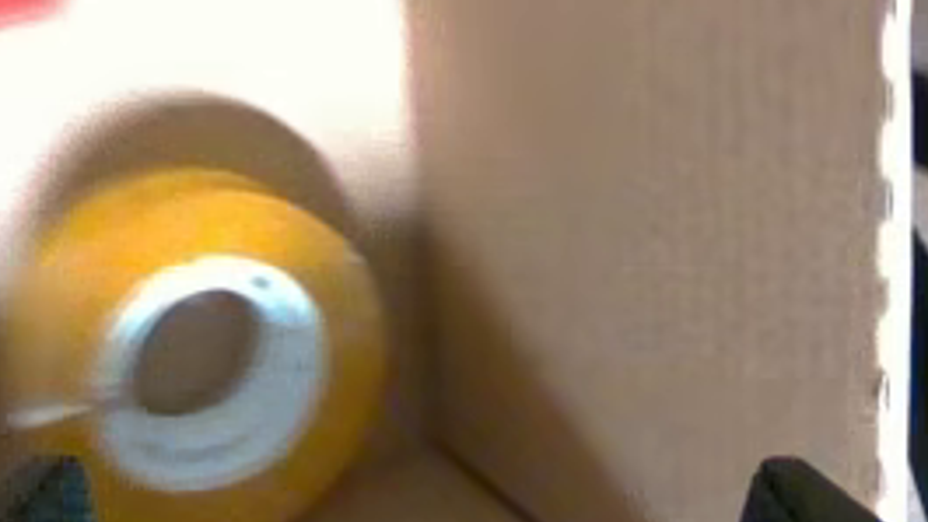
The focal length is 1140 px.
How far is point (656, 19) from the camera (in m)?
0.139
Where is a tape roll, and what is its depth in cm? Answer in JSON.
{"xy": [208, 474], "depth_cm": 17.9}
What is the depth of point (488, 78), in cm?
17.4
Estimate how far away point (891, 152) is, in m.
0.115
